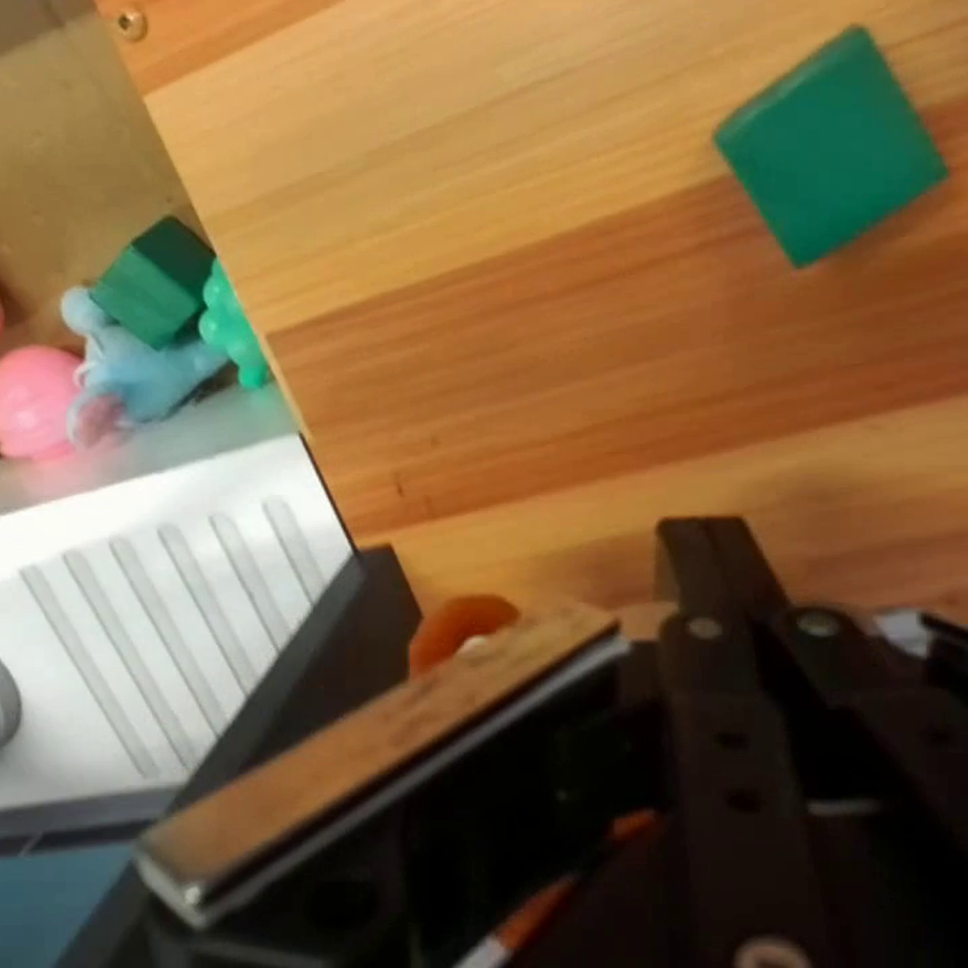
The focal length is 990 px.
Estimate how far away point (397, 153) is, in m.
0.21
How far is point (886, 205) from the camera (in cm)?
17.1
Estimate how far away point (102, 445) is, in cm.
32.9
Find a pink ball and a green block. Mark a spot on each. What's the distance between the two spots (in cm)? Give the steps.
Pink ball: pixel (31, 385), depth ≈ 34.5 cm
Green block: pixel (826, 145), depth ≈ 16.8 cm
Gap in the image plane ≈ 23.1 cm
Depth gap = 34.5 - 16.8 = 17.7 cm
Straight-line distance = √(gap in the image plane² + depth gap²) = √(23.1² + 17.7²) = 29.1 cm
